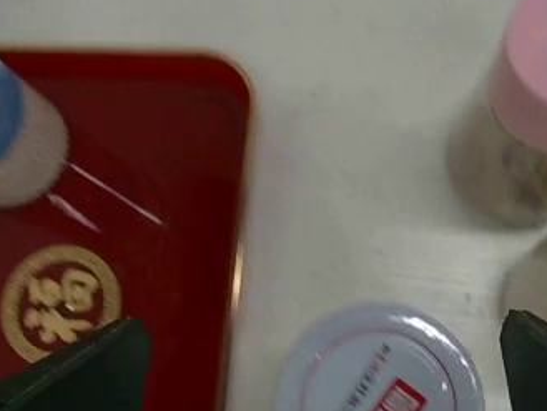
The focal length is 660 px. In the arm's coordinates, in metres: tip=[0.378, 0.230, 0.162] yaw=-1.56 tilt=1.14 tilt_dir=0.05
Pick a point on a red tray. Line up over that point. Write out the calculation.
Red tray: at (133, 235)
Where the gripper would land: (342, 351)
Offset right in the picture: about -0.104 m
Offset up in the picture: about 0.064 m
Picture right, in the arm's axes = (cos(yaw), sin(yaw)) = (cos(-1.56), sin(-1.56)) = (0.011, -1.000)
Picture up, in the arm's axes = (-sin(yaw), cos(yaw)) = (1.000, 0.011)
Move = offset right * picture right + offset up * picture up = -0.104 * (0.011, -1.000) + 0.064 * (1.000, 0.011) = (0.063, 0.105) m
Target = tip + move = (0.378, 0.230) + (0.063, 0.105) = (0.441, 0.335) m
Distance to move = sqrt(0.063^2 + 0.105^2) = 0.122 m
Lined up before the move (within 0.02 m)? 0.122 >= 0.02, so no
